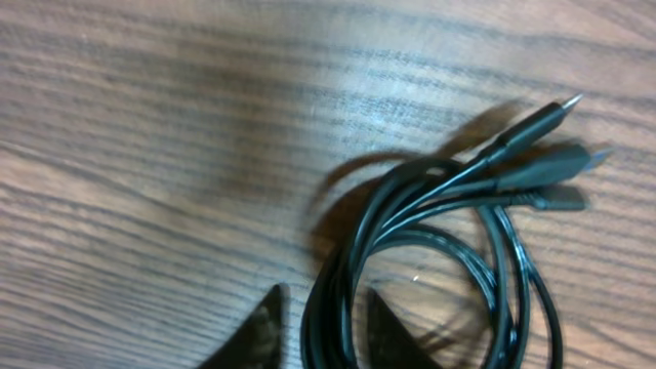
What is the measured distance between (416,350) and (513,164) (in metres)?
0.10

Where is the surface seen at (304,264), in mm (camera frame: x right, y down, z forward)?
(-10, 32, 134)

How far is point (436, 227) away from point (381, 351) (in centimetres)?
8.2

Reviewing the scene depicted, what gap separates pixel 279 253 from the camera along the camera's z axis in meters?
0.13

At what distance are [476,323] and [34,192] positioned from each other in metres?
0.18

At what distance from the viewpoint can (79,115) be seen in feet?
0.38

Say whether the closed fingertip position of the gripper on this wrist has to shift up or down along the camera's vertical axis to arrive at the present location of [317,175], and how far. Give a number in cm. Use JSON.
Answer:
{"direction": "up", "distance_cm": 3.7}

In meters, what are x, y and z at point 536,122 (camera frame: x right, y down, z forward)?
(0.079, -0.024, 0.125)

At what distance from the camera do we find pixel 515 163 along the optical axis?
13.3 centimetres

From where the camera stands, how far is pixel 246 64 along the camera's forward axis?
119 millimetres

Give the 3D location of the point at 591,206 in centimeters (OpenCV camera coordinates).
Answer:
(11.5, 0.9, 14.4)

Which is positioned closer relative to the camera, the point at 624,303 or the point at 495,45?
the point at 495,45

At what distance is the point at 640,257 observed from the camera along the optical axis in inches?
5.96

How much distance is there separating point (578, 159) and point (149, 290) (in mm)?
176

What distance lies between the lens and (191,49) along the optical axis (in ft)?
0.38

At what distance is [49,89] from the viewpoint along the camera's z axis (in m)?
0.11

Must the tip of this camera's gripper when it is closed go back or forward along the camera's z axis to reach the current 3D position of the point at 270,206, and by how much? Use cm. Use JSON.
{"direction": "forward", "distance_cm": 3.4}

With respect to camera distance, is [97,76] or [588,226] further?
[588,226]

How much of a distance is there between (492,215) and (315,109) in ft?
0.28

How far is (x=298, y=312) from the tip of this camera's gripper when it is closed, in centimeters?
4.8

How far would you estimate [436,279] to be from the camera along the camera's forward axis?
142mm

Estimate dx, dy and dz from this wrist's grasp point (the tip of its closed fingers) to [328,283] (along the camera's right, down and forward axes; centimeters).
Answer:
(0.1, 0.3, 2.9)

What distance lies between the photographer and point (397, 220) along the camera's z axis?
12.8 centimetres

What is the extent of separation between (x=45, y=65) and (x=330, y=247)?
0.393 feet

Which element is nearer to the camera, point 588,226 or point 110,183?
point 110,183
